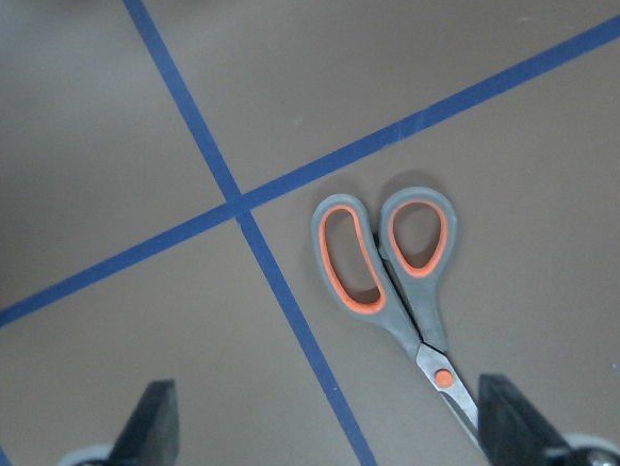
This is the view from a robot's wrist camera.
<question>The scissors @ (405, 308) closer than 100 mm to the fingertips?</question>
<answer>no</answer>
